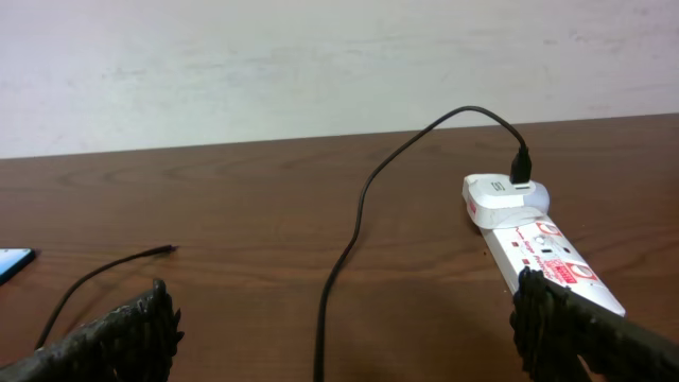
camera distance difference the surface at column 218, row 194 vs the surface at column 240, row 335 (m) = 0.202
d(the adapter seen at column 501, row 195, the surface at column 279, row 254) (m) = 0.227
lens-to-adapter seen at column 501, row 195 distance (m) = 0.318
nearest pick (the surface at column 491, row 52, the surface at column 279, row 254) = surface at column 279, row 254
